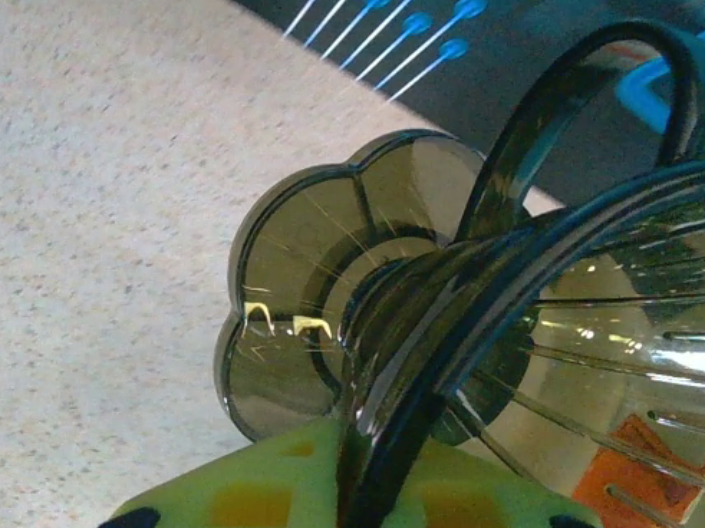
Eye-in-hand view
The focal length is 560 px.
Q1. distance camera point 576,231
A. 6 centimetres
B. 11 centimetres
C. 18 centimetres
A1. A.

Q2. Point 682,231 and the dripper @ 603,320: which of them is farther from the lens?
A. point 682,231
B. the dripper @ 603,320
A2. B.

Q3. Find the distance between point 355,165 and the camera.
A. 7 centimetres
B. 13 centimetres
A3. B.

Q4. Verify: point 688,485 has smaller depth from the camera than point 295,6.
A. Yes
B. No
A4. A.

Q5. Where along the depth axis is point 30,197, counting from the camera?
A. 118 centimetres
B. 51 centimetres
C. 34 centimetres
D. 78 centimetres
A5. C.

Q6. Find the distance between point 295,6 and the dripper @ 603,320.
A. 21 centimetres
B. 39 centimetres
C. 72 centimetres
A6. B.

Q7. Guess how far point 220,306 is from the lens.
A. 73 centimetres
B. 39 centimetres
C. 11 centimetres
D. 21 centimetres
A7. B.

